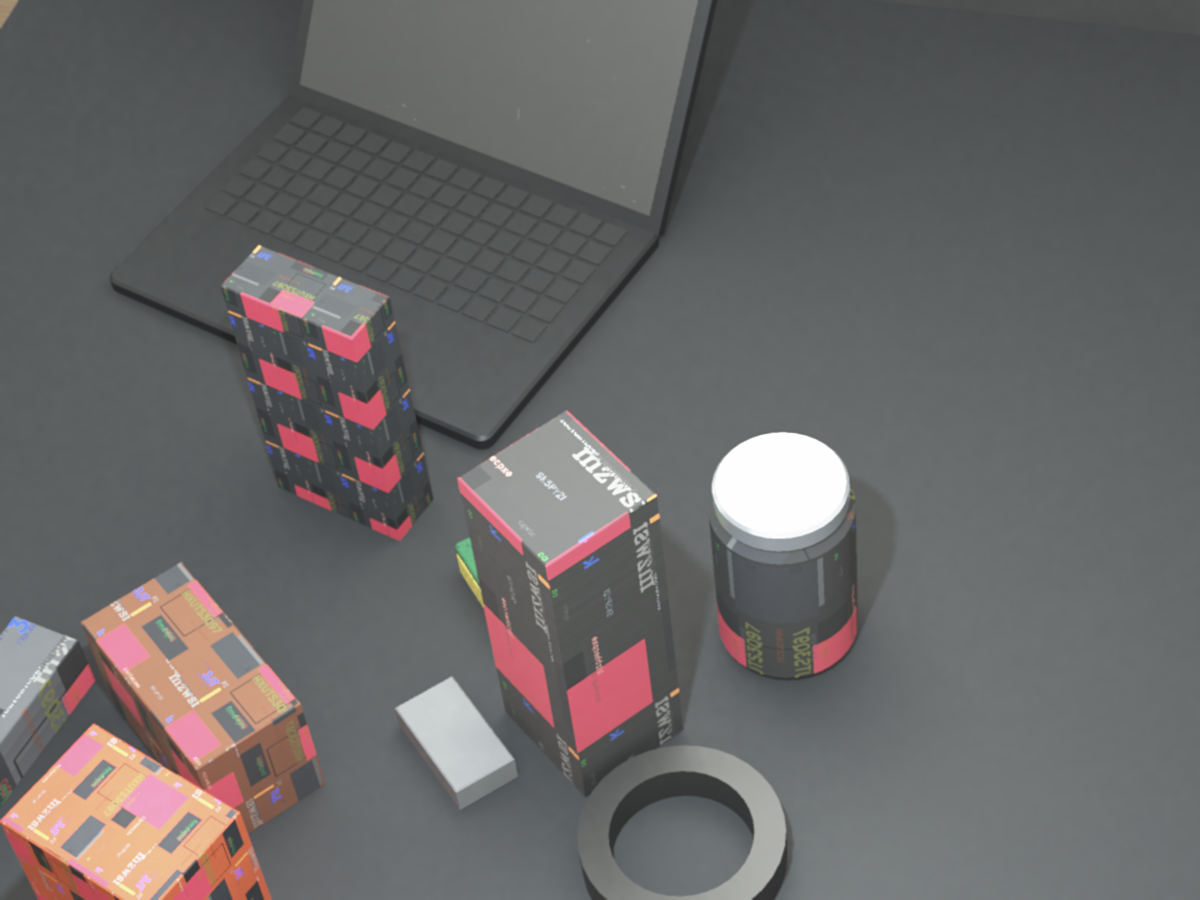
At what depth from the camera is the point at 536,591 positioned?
1237mm

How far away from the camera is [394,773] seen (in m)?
1.378

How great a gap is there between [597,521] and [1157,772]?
1.136ft

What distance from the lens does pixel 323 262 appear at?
1.627 meters

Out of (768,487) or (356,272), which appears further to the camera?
(356,272)

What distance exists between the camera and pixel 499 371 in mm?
1551

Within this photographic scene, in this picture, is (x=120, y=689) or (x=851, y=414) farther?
(x=851, y=414)

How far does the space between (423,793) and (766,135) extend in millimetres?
549

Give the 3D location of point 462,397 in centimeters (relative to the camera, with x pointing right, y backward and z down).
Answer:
(-8.4, -153.9, -3.2)

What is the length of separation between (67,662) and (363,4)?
0.524 meters

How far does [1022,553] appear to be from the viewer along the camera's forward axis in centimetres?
143.8

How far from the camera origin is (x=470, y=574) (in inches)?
56.72

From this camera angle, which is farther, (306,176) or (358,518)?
(306,176)

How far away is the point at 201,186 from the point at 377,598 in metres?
0.373

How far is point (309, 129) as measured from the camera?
67.45 inches

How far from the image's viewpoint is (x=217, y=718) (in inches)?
51.87

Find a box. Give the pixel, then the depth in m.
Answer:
(330, 390), 1.404 m

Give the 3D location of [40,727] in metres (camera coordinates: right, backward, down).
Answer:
(-0.311, -1.399, 0.154)
